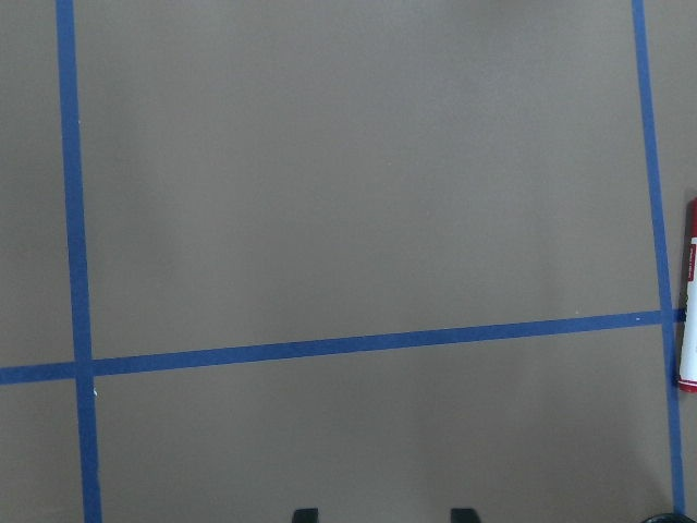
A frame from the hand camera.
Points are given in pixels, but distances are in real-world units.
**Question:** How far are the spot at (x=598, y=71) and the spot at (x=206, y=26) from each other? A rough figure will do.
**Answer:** The 3D distance between the spot at (x=598, y=71) and the spot at (x=206, y=26) comes to 28 cm.

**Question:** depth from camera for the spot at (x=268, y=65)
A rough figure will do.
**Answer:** From where the picture was taken, the spot at (x=268, y=65) is about 33 cm away.

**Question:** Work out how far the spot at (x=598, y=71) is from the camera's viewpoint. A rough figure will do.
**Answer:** The z-distance from the camera to the spot at (x=598, y=71) is 37 cm.

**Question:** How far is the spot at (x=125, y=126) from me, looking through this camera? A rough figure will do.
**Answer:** From the viewpoint of this photo, the spot at (x=125, y=126) is 31 cm away.

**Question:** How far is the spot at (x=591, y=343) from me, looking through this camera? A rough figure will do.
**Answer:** Seen from the camera, the spot at (x=591, y=343) lies at a depth of 36 cm.

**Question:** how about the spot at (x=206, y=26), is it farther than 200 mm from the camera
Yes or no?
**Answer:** Yes.

